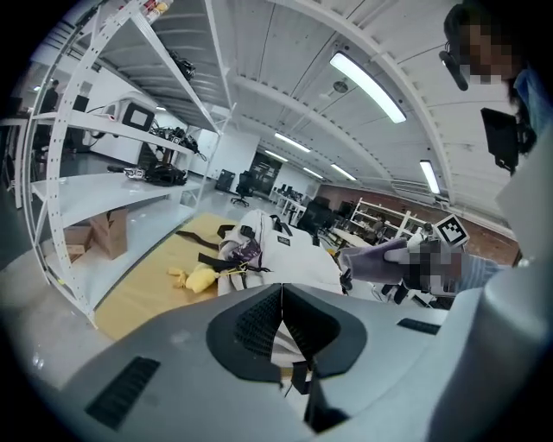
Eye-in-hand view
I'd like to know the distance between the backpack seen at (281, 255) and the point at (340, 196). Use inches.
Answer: 214.8 inches
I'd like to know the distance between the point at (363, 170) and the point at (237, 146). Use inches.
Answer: 191.4 inches
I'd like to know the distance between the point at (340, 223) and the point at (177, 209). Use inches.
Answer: 185.3 inches
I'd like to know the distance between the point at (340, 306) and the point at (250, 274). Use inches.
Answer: 9.4 inches
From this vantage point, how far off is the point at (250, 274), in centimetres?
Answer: 26.9 centimetres
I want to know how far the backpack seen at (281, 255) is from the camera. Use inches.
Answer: 13.8 inches
